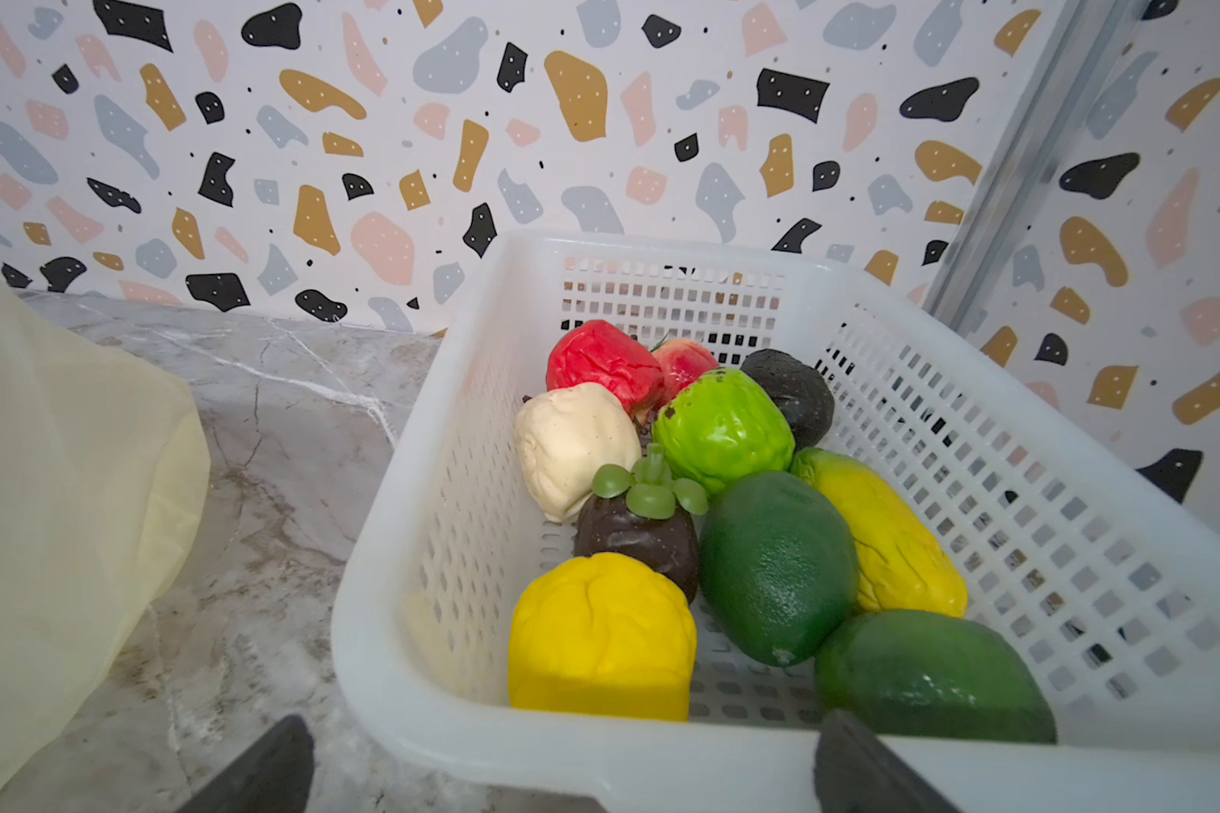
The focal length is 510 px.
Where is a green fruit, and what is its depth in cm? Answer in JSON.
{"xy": [778, 554], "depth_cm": 20.6}
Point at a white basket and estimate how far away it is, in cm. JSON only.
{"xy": [1160, 637], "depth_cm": 16.4}
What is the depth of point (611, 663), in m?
0.155
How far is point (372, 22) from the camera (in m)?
0.378
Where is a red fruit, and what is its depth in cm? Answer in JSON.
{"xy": [600, 357], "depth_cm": 30.7}
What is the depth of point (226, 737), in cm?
19.2
